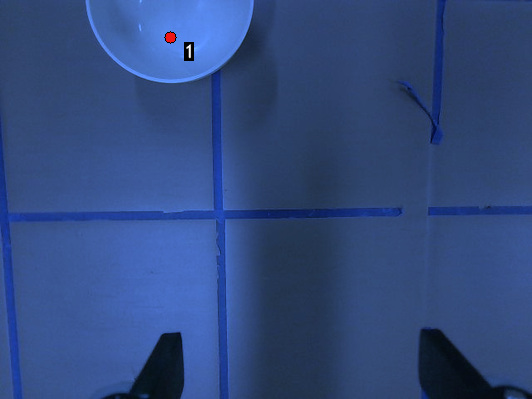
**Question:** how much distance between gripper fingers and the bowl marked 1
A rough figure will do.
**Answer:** The gap between the jaw tips and the bowl marked 1 is about 14 inches.

